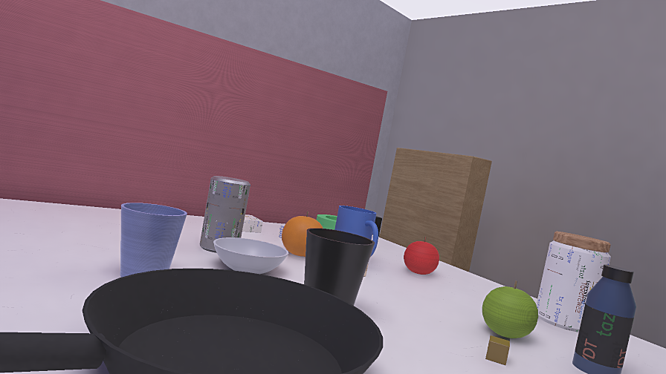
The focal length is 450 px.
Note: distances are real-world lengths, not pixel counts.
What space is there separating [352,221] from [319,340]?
1.298ft

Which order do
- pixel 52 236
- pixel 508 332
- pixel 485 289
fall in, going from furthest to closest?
pixel 485 289 > pixel 52 236 > pixel 508 332

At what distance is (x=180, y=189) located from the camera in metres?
1.042

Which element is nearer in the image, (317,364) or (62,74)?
(317,364)

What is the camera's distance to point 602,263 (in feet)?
2.176

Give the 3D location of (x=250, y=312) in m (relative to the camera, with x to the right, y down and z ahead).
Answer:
(-0.087, 0.133, 0.478)

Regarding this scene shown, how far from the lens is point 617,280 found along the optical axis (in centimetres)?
50.6

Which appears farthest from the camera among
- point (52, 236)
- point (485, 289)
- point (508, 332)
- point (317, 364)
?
point (485, 289)

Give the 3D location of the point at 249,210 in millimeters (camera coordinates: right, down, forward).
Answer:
(-212, 59, 1142)

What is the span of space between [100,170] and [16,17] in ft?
1.039

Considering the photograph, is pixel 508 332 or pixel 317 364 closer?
pixel 317 364

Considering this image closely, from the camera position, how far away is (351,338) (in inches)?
16.52

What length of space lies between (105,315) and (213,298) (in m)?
0.125

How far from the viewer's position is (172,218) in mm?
530

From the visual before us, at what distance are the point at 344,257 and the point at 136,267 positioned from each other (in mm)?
243

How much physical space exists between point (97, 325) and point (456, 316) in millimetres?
469

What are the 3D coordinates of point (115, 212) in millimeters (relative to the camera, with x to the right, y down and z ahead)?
(-440, 52, 913)

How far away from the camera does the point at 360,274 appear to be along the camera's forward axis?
1.737 ft

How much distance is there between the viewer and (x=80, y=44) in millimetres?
896

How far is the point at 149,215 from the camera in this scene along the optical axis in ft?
1.690

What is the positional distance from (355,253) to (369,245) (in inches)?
0.80

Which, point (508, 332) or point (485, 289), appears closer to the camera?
point (508, 332)

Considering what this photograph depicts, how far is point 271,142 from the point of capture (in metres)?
1.146
